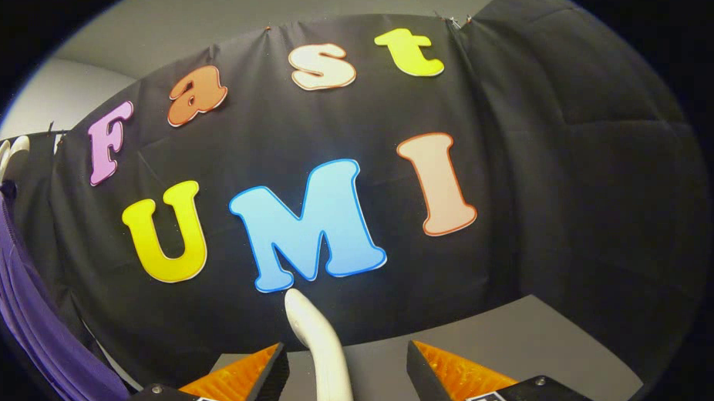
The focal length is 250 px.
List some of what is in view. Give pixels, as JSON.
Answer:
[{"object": "steamer handle", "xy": [330, 371]}, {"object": "white hanger", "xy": [9, 153]}, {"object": "grey table", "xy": [521, 337]}, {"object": "purple garment", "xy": [35, 314]}]

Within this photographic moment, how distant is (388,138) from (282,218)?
14.03 inches

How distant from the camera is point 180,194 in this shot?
0.58 meters

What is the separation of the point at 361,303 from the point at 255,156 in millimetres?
516

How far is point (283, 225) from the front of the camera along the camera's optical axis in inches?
23.48

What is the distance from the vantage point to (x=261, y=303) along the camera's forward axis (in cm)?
58.3

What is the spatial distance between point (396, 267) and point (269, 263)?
1.063 feet

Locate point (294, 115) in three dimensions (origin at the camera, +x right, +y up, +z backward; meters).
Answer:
(-0.160, 0.263, -0.624)

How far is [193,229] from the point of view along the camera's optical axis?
57.9 centimetres

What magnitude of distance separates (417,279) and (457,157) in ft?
1.29

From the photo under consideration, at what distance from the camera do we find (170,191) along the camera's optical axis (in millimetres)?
579

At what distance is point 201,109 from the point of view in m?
0.61

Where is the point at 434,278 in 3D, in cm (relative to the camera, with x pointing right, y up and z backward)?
(21.1, -23.2, -62.3)

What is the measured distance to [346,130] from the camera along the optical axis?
0.63 m

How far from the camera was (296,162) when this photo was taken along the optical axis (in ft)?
2.01

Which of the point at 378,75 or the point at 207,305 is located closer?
the point at 207,305
